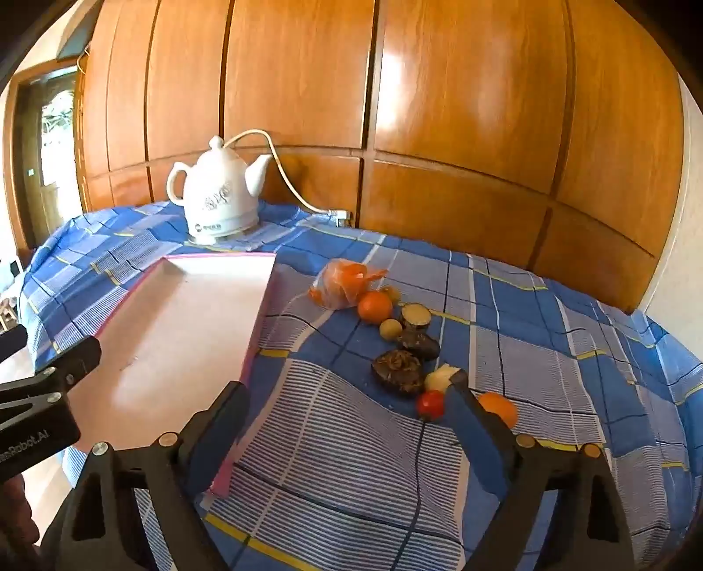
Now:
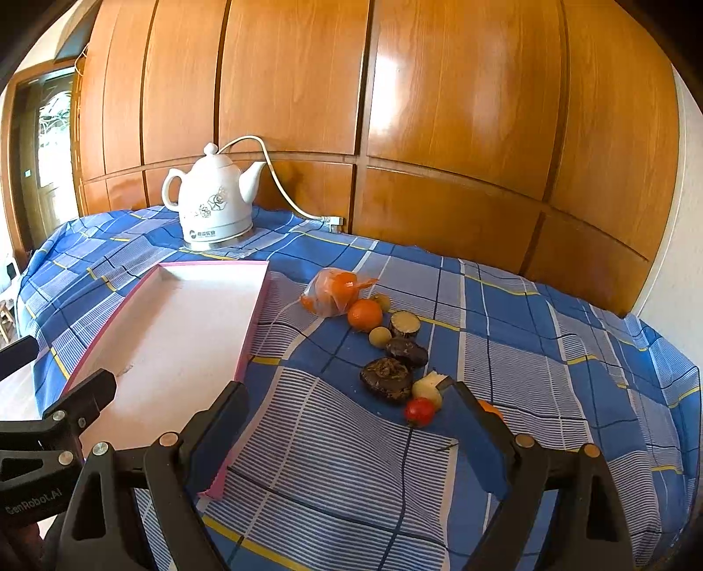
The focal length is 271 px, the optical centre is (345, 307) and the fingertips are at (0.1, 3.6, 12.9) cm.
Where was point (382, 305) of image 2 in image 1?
[392, 297]
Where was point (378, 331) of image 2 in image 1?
[388, 324]
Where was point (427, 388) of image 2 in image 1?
[440, 381]
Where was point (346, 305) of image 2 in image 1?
[355, 297]
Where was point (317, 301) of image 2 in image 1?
[326, 292]
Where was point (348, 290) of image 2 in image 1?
[358, 281]
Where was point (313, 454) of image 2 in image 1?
[323, 449]
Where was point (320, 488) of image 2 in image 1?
[331, 484]
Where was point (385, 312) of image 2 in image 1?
[395, 304]
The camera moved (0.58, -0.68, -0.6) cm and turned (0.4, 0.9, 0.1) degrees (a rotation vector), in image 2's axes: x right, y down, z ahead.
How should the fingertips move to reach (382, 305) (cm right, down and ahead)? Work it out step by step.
In image 1: (392, 297)
Lens distortion: small
Corrected for the turn = (392, 297) rotated by (-0.4, -0.9, -0.1) degrees = (388, 299)
Disparity in x = 388 - 382 = 6 px, too small to triangulate
Depth ~ 33.0 cm
Right of the camera = (x - centre x) * depth / focal length = (382 - 345) * 33.0 / 271 = 4.5 cm
Down from the camera = (y - centre y) * depth / focal length = (305 - 307) * 33.0 / 271 = -0.2 cm
Offset = (right, down, depth) - fingertips = (4.5, -0.2, 33.0) - (0.1, 3.6, 12.9) = (4.4, -3.8, 20.1) cm
Between the fingers? no
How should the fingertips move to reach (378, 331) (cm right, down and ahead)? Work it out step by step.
In image 1: (388, 324)
Lens distortion: small
Corrected for the turn = (388, 324) rotated by (-0.4, -0.9, -0.1) degrees = (384, 326)
Disparity in x = 384 - 378 = 6 px, too small to triangulate
Depth ~ 28.6 cm
Right of the camera = (x - centre x) * depth / focal length = (378 - 345) * 28.6 / 271 = 3.5 cm
Down from the camera = (y - centre y) * depth / focal length = (331 - 307) * 28.6 / 271 = 2.5 cm
Offset = (right, down, depth) - fingertips = (3.5, 2.5, 28.6) - (0.1, 3.6, 12.9) = (3.4, -1.1, 15.7) cm
Between the fingers? no
